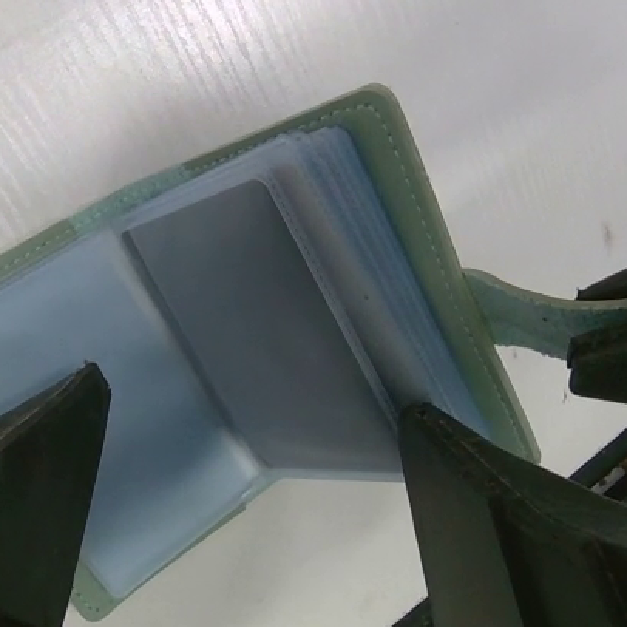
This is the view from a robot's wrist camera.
**Question:** How much left-right adjustment before the fingers are lined up with the grey-green card holder near column 425, row 226? Reply in plain English.
**Answer:** The lateral offset of the grey-green card holder near column 425, row 226 from the gripper fingertips is 4 cm to the right.

**Question:** Project the fingertip-to-grey card near column 257, row 335 vector onto the approach axis: how long is it? Reply in plain English.
**Answer:** The grey card near column 257, row 335 lies ahead of the gripper tips, along the gripper axis, by 2 cm.

